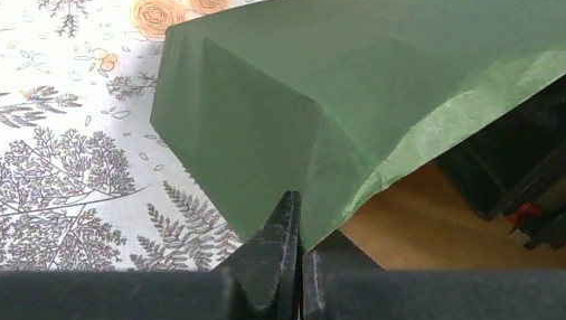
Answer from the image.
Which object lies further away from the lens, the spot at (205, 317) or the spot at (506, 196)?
spot at (506, 196)
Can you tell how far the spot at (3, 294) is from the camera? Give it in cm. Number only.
3.5
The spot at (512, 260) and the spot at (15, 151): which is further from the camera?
spot at (15, 151)
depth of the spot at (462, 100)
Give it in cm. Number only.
11.1
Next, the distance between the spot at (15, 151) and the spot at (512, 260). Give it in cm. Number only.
28.3
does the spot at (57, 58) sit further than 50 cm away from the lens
no
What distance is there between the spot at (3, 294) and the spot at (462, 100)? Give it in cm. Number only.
10.1
